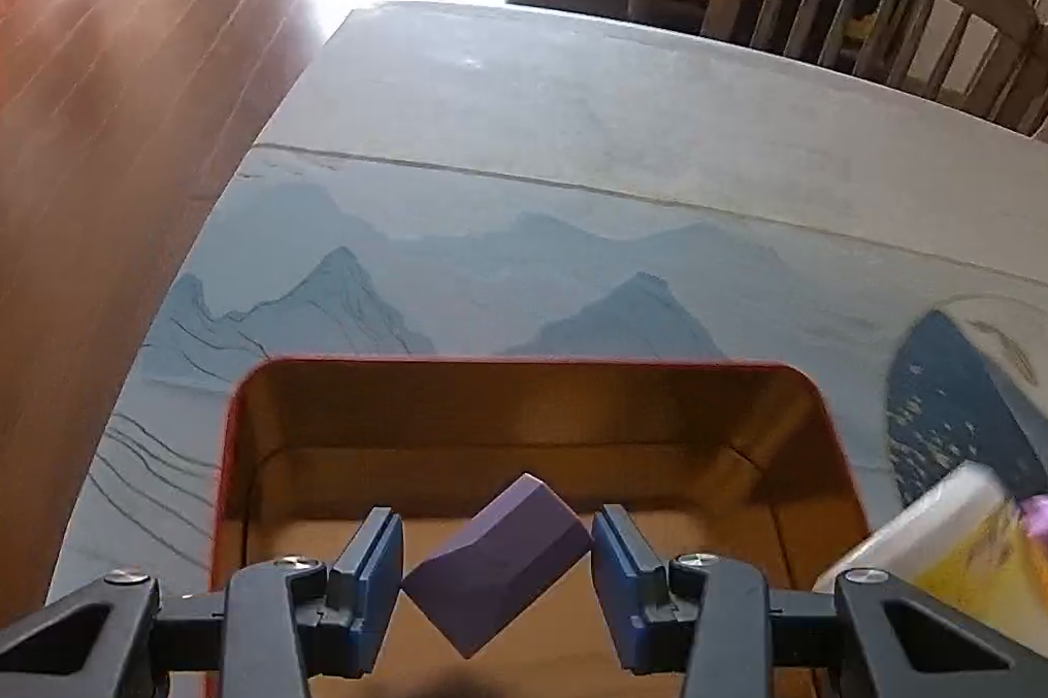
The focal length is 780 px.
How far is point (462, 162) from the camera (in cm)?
37.6
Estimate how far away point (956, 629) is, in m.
0.076
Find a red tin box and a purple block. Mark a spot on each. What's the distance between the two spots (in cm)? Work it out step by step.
Red tin box: pixel (817, 422), depth ≈ 23.6 cm
Purple block: pixel (500, 563), depth ≈ 15.2 cm
Difference across the image ≈ 10.6 cm
Depth difference = 23.6 − 15.2 = 8.4 cm
Total distance = √(difference across the image² + depth difference²) = √(10.6² + 8.4²) = 13.5 cm
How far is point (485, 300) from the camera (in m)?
0.323
